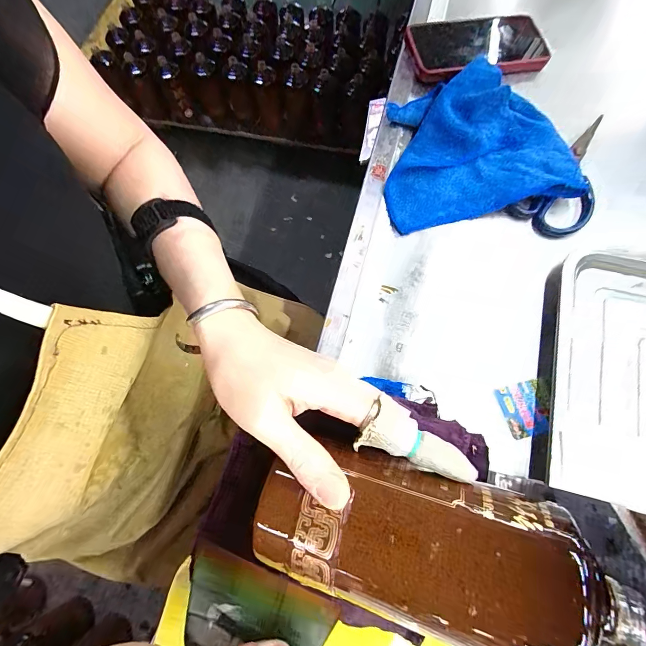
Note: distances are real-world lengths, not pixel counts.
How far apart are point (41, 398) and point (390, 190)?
0.340 m

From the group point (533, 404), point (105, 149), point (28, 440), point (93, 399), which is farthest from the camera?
point (533, 404)

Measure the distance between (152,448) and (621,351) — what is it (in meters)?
0.440

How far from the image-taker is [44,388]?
153 millimetres

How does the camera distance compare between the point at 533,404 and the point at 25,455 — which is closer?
the point at 25,455

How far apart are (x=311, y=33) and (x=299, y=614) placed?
1395 mm

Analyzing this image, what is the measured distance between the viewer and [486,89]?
377 millimetres

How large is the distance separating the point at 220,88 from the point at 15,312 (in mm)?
1219

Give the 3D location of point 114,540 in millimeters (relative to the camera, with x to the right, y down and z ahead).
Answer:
(-213, 223, 352)

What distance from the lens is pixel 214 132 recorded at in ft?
3.749

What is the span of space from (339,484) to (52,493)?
0.152 meters

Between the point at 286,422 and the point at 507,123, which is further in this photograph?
the point at 507,123

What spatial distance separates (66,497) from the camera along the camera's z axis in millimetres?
194

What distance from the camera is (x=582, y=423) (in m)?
0.290

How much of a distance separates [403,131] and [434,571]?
40.7cm

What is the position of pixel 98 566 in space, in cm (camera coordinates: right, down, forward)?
(-26.0, 28.1, 39.7)

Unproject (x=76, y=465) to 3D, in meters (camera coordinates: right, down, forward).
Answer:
(-0.134, 0.078, 0.187)

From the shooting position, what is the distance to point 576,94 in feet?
3.686

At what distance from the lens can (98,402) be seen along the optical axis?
0.620 feet

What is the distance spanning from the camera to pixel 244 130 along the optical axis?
1.178 m

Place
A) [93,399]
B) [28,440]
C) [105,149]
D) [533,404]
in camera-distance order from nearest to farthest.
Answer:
[28,440]
[93,399]
[105,149]
[533,404]

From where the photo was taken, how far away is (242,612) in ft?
0.605

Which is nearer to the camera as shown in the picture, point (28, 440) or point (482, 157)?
point (28, 440)
